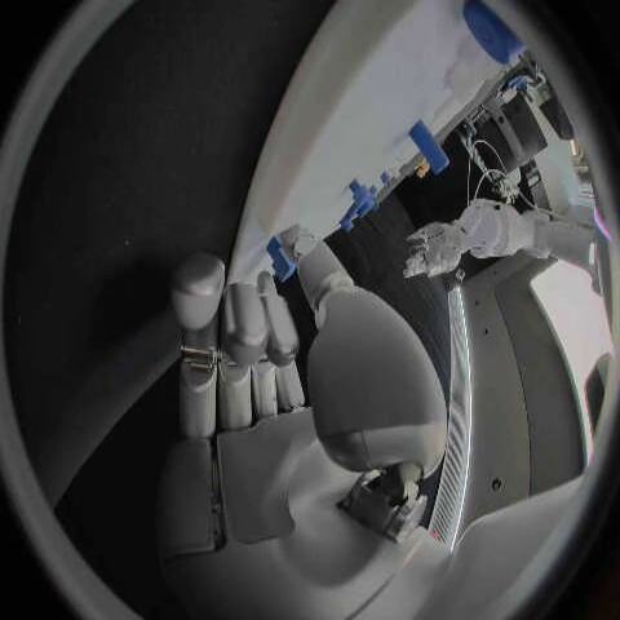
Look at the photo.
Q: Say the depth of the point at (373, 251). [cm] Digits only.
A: 123
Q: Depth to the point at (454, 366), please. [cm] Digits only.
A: 155
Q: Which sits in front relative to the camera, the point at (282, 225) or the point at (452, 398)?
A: point at (282, 225)
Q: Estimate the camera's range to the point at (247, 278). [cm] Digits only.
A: 15
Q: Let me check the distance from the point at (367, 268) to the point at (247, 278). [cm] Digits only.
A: 107
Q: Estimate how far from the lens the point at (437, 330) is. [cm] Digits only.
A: 163
